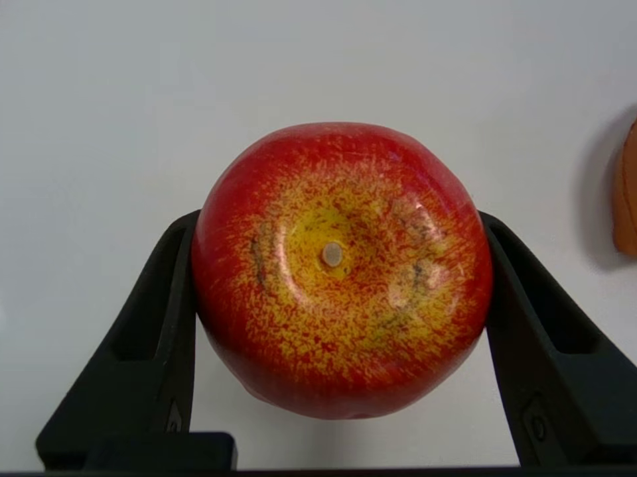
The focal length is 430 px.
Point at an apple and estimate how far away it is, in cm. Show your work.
Pixel: (343, 265)
Opposite edges: (329, 122), (354, 417)
Size in pixels = √((354 − 329)² + (417 − 122)²) = 296 px
True size ≈ 6.3 cm
Depth = focal length × true size / size in pixels = 430 × 6.3 / 296 = 9.2 cm
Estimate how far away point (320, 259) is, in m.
0.086
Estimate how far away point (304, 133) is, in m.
0.094
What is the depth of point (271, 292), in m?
0.082
